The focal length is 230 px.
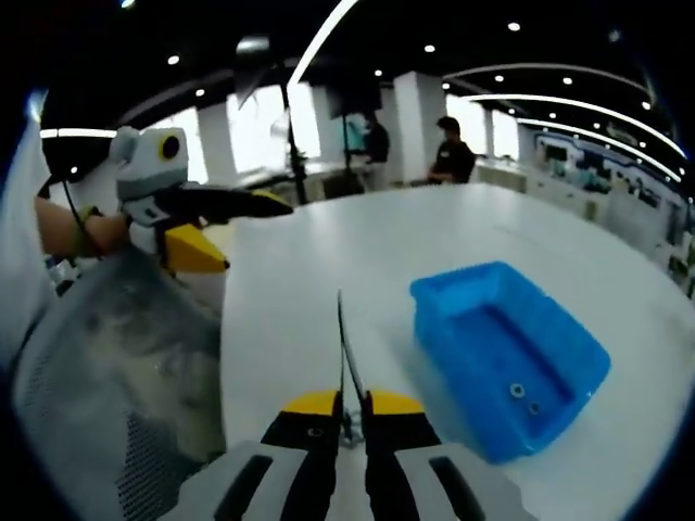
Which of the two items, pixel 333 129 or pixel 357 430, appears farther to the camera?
pixel 333 129

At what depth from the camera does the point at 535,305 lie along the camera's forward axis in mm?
171

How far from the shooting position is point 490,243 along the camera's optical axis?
0.383m

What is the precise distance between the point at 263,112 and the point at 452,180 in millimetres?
3461

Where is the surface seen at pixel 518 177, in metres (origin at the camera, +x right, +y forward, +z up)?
(2.115, 2.132, 1.271)

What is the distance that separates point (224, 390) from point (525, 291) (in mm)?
308

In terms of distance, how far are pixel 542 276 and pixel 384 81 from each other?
5045 mm

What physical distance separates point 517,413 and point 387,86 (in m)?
5.225

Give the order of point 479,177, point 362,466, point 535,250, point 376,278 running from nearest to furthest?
point 362,466, point 376,278, point 535,250, point 479,177

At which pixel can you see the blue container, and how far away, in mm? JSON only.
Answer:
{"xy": [510, 354], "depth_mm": 174}

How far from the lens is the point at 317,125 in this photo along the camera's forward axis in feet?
11.661

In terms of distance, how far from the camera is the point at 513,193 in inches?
31.73

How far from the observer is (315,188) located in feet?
8.829

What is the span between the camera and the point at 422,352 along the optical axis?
7.88 inches

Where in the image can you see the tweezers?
(344,346)

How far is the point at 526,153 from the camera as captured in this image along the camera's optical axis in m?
4.070

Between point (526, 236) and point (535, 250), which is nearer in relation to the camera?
point (535, 250)

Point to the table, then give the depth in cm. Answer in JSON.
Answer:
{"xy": [282, 305], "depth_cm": 28.2}

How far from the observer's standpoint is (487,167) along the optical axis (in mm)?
2542

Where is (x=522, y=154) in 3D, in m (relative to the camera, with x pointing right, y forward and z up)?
(4.569, 4.179, 3.283)
